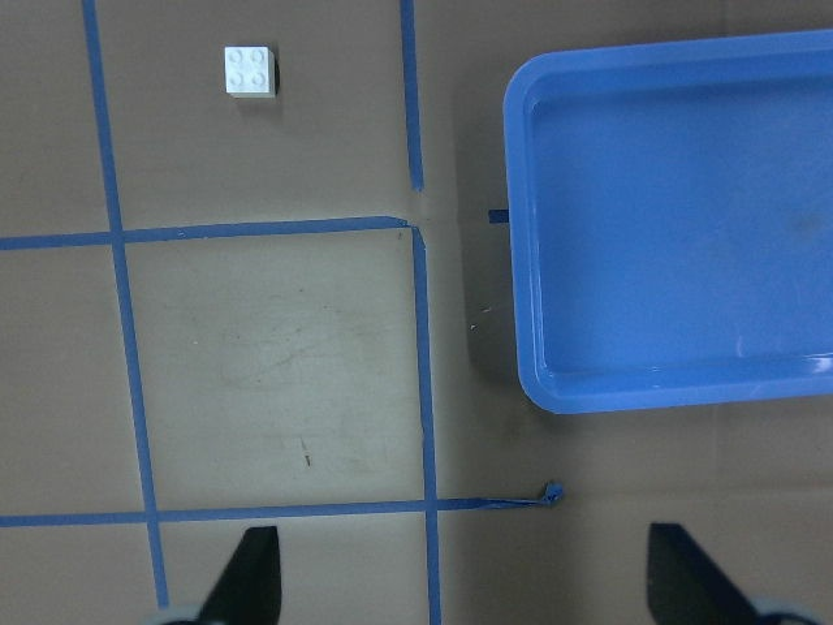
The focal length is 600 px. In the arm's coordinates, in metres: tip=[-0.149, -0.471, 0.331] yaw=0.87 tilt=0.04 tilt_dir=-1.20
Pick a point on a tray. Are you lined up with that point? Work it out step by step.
Tray: pixel (669, 166)
Spot straight below the gripper: (444, 326)
Error right in the picture ≈ 0.175 m
Error up in the picture ≈ 0.124 m
Picture right, in the arm's axes = (cos(yaw), sin(yaw)) = (cos(0.87), sin(0.87)) = (0.645, 0.764)
Picture up, in the arm's axes = (-sin(yaw), cos(yaw)) = (-0.764, 0.645)
Move = error right × picture right + error up × picture up = 0.175 × (0.645, 0.764) + 0.124 × (-0.764, 0.645) = (0.018, 0.214) m
New position = tip + move = (-0.149, -0.471) + (0.018, 0.214) = (-0.131, -0.257) m
Distance to move = √(0.018² + 0.214²) = 0.215 m
Lined up (within 0.02 m)? 0.215 ≥ 0.02, so no
